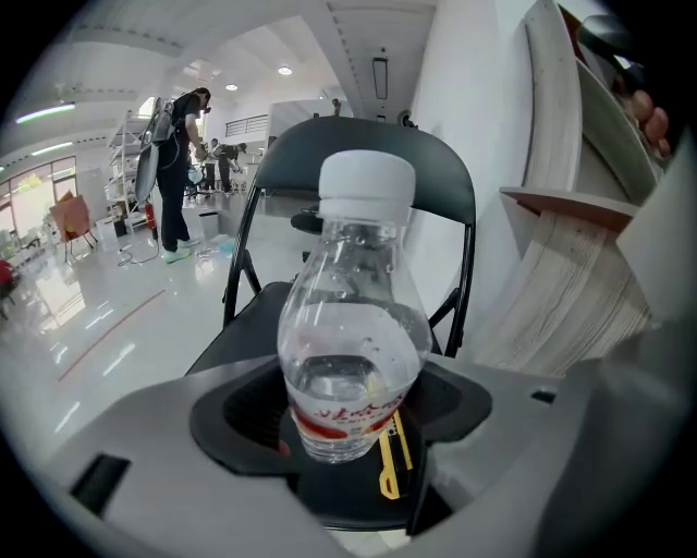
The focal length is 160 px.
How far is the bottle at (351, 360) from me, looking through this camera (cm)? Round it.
5 centimetres
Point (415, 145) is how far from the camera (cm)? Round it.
26 centimetres
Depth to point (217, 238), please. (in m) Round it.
1.55 metres
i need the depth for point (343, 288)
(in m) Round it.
0.05 metres
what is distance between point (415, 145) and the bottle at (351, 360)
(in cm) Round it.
38 centimetres
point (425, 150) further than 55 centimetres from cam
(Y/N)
N
